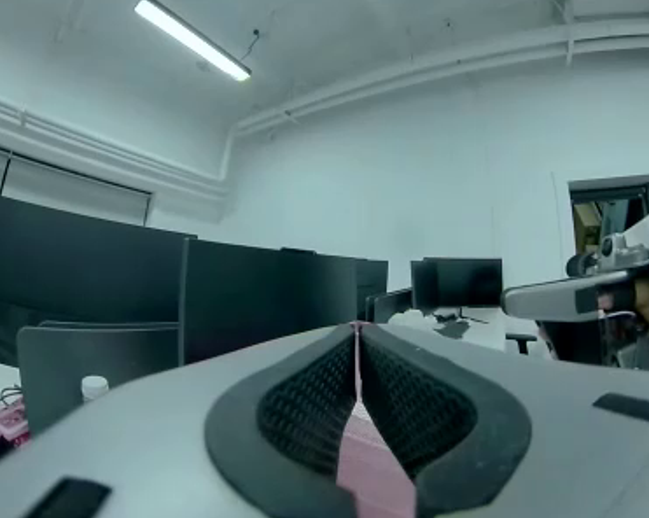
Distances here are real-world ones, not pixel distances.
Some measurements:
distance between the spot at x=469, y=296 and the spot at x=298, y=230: 1.9 meters
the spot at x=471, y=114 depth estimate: 1.9 meters
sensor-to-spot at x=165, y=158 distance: 2.6 meters
